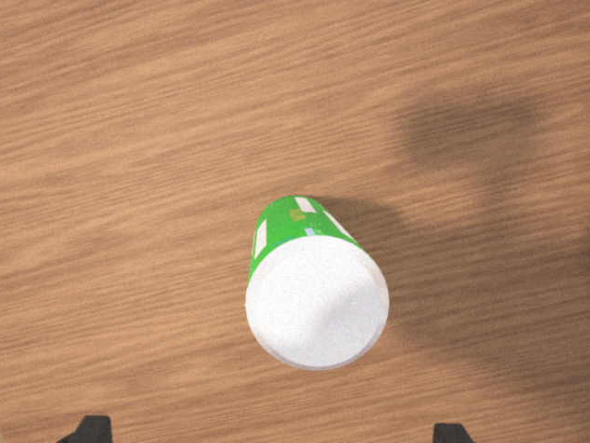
State the up/down offset of pixel [219, 15] from the gripper's pointing line in the end effector's frame. Roughly is fine.
0.14 m up.

Find the left/right offset of pixel [485, 338] relative to the tips of the gripper. Roughly is fine.
0.15 m right.

how far is the can away from the gripper tips
Roughly is fine.
0.06 m.

Where does pixel [219, 15] sit, left or right, with respect to the gripper?
Left.

